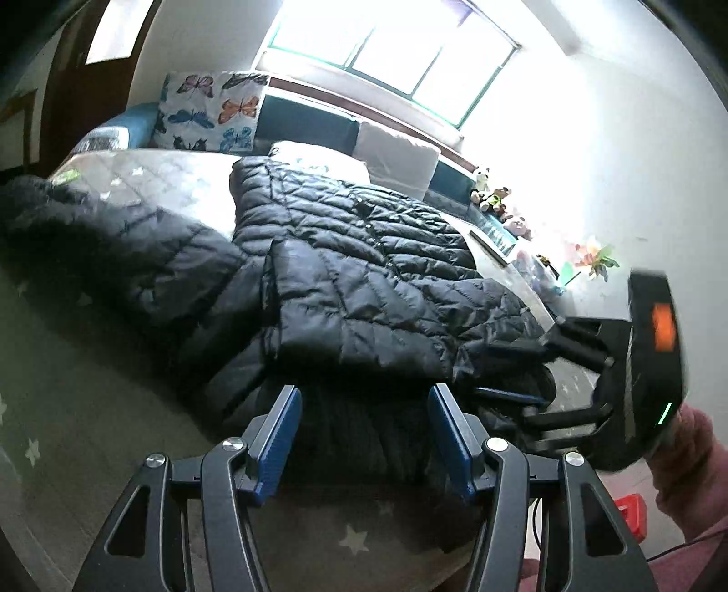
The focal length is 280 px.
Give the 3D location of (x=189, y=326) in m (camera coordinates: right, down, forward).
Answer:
(-0.116, 0.008, 0.162)

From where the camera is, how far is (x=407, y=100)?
1860 millimetres

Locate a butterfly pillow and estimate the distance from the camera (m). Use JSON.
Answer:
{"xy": [209, 114], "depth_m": 0.995}

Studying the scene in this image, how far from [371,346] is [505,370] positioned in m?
0.122

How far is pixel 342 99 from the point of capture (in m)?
1.466

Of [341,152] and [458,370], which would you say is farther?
[341,152]

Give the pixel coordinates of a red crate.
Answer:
(630,515)

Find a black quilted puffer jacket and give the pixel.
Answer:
[364, 255]

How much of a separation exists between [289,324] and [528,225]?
2.082m

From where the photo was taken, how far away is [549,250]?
1.554m

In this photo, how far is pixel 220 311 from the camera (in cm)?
17.3

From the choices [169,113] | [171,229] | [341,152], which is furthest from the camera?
[341,152]

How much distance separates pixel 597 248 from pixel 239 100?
208.8 cm

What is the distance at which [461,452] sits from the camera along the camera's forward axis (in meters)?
0.074

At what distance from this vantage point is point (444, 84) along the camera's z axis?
1859mm

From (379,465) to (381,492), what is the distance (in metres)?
0.050

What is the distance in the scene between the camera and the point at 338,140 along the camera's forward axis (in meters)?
1.441

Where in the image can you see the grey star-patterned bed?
(91, 410)

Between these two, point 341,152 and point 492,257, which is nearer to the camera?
point 492,257

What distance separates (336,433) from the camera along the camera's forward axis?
165 millimetres

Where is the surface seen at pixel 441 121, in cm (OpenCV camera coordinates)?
(71.9, -177.8, 205.7)
